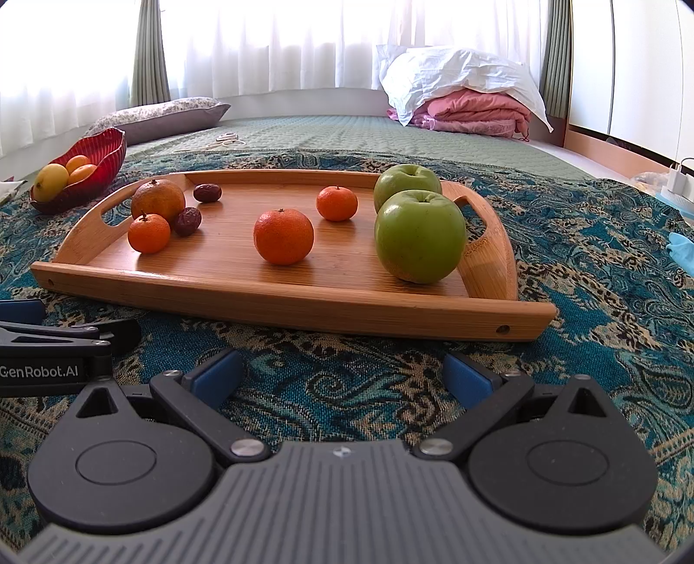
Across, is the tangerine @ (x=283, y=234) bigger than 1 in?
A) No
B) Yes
B)
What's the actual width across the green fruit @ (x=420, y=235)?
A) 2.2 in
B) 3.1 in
A)
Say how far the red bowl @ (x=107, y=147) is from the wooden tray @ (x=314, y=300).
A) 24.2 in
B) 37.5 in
A)
